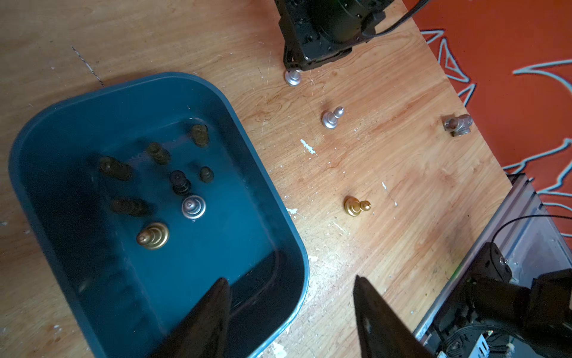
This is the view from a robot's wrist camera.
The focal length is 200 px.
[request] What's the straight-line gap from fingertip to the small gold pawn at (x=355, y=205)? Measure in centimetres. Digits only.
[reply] 21.0
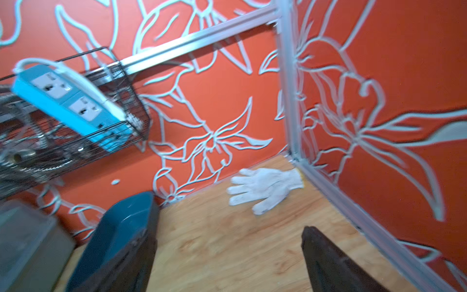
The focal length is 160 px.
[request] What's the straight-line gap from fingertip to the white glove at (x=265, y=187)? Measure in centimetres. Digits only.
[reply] 39.0
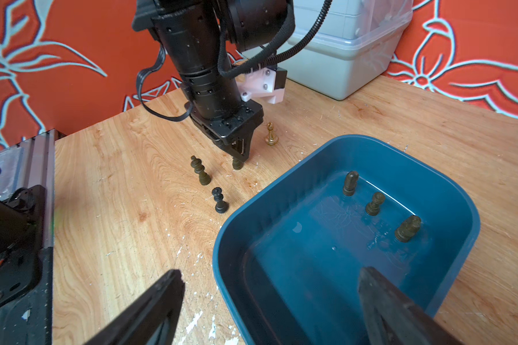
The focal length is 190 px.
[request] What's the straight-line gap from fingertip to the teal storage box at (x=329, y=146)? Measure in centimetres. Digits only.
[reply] 20.6
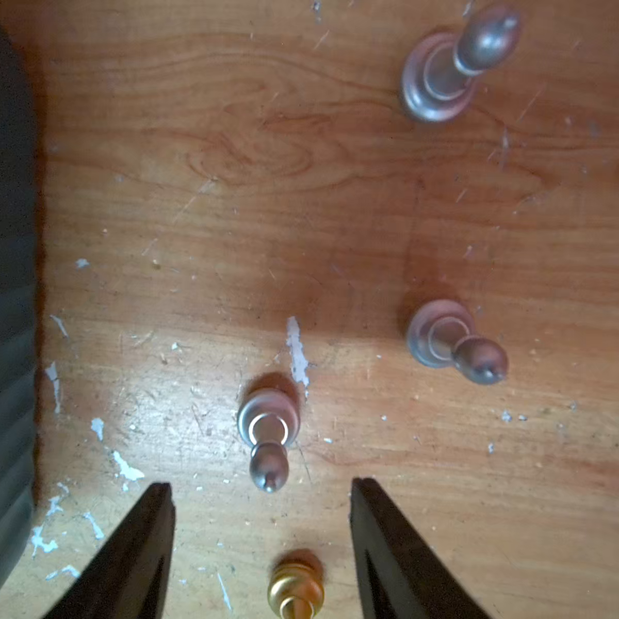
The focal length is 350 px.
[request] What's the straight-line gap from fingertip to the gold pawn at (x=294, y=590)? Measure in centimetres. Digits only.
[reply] 9.4
